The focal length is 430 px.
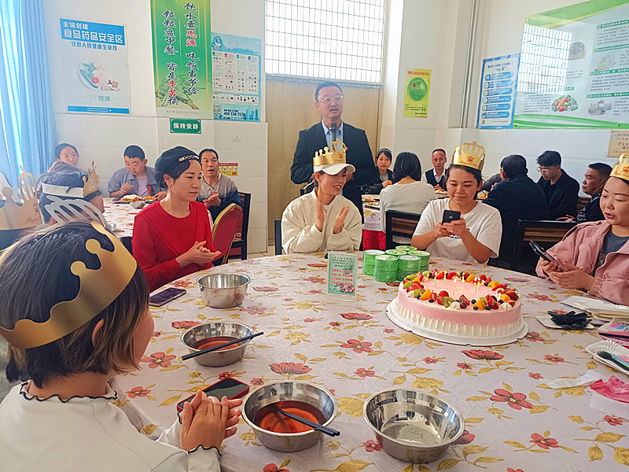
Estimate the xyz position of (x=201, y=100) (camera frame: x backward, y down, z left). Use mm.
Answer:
(-4938, -1552, 1291)

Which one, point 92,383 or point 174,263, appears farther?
point 174,263

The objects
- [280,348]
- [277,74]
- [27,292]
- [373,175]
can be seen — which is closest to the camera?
[27,292]

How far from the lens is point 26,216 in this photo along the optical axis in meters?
1.98

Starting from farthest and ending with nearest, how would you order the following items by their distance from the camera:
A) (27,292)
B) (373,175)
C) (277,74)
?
(277,74), (373,175), (27,292)

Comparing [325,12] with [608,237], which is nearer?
[608,237]

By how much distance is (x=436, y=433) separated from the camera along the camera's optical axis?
36.9 inches

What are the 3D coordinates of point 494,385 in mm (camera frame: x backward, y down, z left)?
(-1143, 395, -476)

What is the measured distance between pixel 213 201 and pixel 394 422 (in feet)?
11.6

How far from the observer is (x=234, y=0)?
4980 mm

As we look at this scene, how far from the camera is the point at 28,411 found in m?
0.75

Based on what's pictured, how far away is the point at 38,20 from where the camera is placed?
4.24 meters

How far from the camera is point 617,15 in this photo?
4.66 m

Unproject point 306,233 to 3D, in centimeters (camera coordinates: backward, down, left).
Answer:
(-247, -2, 5)

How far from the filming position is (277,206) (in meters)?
6.25

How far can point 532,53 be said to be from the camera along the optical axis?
5.60 m

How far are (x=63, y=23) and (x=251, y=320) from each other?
4536mm

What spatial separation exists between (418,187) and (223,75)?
2843 mm

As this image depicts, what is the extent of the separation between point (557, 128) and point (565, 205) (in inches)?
47.6

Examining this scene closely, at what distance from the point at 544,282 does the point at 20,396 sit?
2.04 metres

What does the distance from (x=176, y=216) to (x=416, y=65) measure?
519 centimetres

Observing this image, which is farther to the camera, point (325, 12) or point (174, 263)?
point (325, 12)

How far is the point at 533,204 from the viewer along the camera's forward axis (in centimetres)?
373
